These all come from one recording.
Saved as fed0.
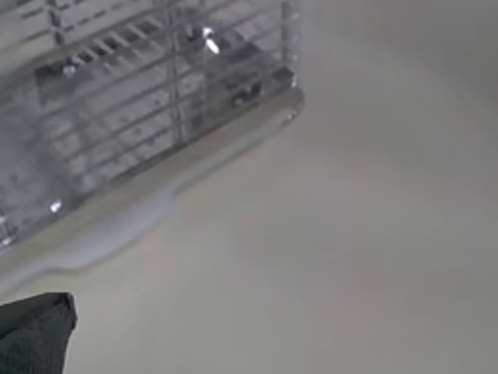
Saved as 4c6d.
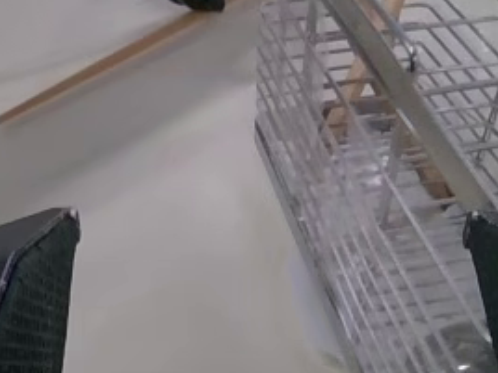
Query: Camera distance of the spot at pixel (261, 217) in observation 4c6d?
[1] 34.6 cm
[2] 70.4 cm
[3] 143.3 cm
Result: 1
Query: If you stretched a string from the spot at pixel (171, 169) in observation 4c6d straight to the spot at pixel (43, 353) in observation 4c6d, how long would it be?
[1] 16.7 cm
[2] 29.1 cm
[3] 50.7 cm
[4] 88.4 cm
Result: 2
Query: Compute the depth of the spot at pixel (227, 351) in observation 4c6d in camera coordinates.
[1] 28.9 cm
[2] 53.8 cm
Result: 1
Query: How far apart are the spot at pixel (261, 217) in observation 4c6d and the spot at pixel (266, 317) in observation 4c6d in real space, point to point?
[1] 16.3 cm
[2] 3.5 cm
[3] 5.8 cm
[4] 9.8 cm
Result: 3
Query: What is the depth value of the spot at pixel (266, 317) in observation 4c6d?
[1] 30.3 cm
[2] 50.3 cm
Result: 1
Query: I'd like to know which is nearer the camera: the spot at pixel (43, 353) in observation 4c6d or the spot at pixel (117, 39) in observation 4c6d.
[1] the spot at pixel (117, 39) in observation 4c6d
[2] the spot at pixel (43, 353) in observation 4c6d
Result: 2
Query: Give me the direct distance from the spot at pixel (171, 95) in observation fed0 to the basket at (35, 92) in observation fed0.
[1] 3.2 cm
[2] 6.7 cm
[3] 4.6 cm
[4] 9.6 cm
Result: 2
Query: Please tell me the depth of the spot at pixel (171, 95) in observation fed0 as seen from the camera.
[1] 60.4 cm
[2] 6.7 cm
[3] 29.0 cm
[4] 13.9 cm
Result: 3
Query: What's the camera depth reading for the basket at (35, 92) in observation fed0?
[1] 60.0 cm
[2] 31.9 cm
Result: 2
